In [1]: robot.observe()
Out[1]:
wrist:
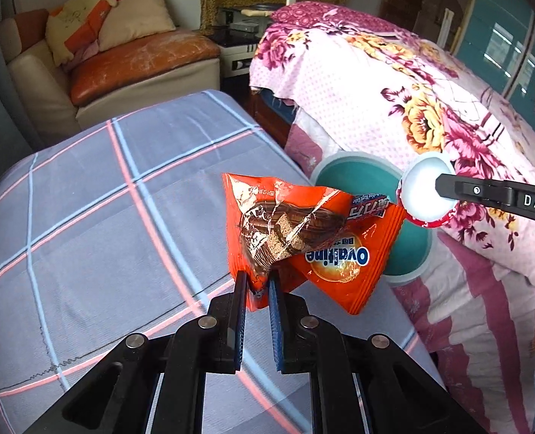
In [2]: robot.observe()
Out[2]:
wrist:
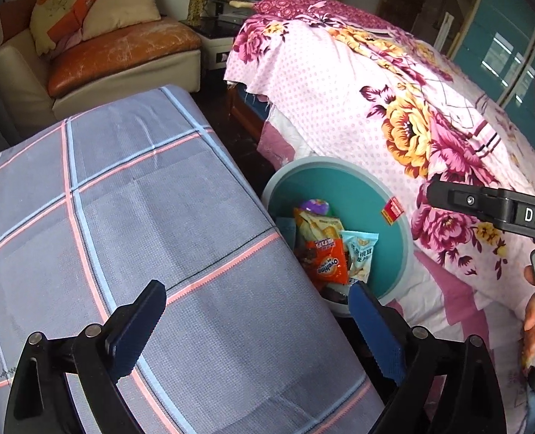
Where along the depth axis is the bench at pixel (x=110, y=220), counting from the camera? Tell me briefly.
Somewhere near 0.180m.
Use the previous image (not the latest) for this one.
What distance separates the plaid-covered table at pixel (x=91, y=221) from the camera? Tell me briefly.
0.200m, roughly.
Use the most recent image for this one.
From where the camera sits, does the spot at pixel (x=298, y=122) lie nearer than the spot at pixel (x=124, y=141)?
no
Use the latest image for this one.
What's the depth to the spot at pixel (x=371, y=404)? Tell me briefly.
0.139m or so.
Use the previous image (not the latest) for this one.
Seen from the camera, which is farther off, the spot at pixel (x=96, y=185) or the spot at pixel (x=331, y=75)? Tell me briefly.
the spot at pixel (x=331, y=75)
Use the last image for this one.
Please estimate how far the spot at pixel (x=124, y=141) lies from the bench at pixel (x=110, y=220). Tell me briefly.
0.110m or so.
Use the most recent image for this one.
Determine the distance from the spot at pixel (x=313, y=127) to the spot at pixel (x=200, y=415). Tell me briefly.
Estimated: 0.441m.
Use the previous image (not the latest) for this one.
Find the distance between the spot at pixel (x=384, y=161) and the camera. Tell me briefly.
Depth: 0.381m.
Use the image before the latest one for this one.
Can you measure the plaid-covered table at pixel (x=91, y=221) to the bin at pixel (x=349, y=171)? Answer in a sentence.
The distance is about 0.403m.
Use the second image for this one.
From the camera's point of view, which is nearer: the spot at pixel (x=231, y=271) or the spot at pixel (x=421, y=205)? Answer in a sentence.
That's the spot at pixel (x=231, y=271).
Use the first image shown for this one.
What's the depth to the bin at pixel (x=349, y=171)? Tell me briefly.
About 0.401m.
